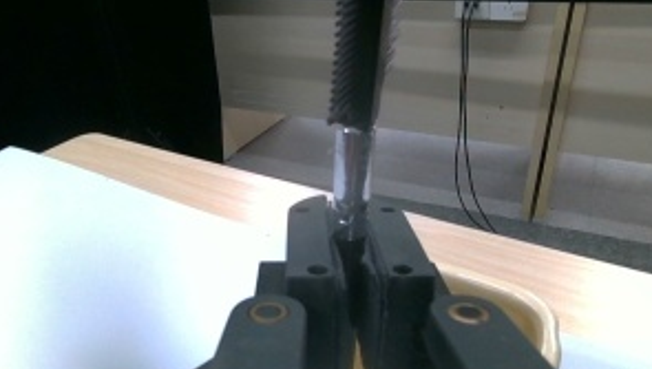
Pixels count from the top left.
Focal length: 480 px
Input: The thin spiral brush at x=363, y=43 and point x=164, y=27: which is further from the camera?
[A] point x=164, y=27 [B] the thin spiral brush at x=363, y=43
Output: [A] point x=164, y=27
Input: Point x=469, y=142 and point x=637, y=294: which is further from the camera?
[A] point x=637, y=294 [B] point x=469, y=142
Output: [B] point x=469, y=142
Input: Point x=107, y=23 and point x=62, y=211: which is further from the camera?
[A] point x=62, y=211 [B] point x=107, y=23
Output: [B] point x=107, y=23
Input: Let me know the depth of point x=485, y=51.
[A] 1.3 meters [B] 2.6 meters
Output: [A] 1.3 meters
